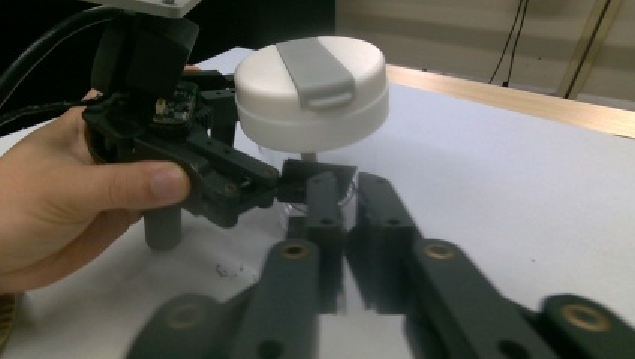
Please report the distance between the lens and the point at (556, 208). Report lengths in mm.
~228 mm
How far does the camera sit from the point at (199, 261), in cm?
~21.6 cm
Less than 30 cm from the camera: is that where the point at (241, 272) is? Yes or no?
yes
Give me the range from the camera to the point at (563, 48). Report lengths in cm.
~116.5 cm
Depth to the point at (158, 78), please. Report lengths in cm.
~13.9 cm
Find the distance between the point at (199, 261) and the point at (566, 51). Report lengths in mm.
~1458 mm
